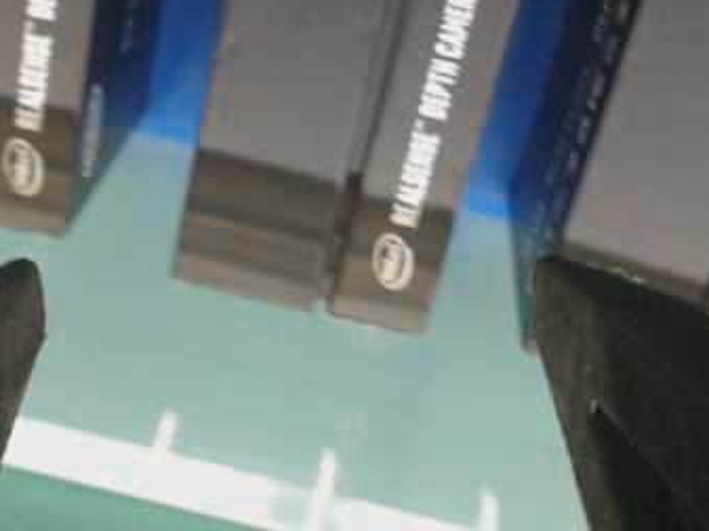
Q1. Let me know the depth of the point at (613, 529). I need it in centimetres. Number only.
A1. 13.3

Q2. The point at (51, 43) or the point at (522, 45), farther from camera?
A2. point at (522, 45)

Q3. Along the optical axis, what's the offset from the point at (272, 182) to the point at (158, 110) (centimetres)? Number only.
A3. 8.8

Q4. Okay, the point at (699, 468) versus the point at (413, 312): which one's closer to the camera?
A4. point at (699, 468)

Q5. Let me check the distance from the point at (51, 43) to the point at (613, 529). I need it in centimetres. Number only.
A5. 17.0

